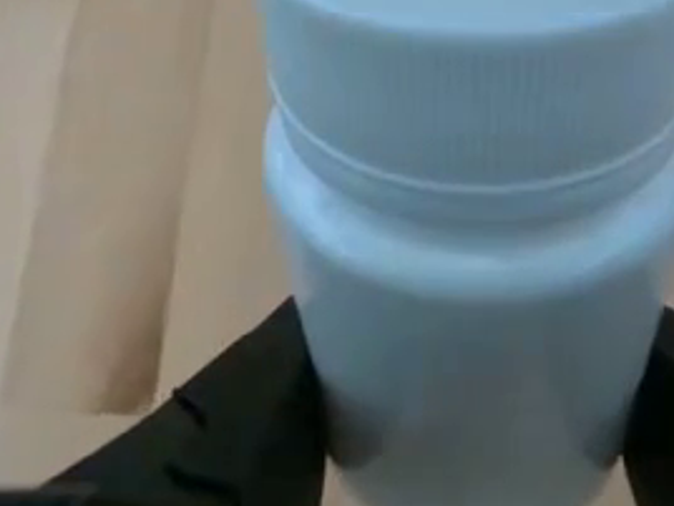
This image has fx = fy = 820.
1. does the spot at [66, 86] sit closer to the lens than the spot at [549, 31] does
No.
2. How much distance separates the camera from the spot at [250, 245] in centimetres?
20.8 centimetres.
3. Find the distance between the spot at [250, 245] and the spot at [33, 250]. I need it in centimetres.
6.6 centimetres.
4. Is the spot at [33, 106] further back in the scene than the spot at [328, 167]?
Yes.
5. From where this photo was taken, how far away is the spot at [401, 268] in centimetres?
6.2 centimetres.
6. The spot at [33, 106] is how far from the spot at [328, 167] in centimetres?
20.6 centimetres.
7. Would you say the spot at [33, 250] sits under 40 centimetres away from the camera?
Yes.
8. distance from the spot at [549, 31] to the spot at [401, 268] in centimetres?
2.2 centimetres.
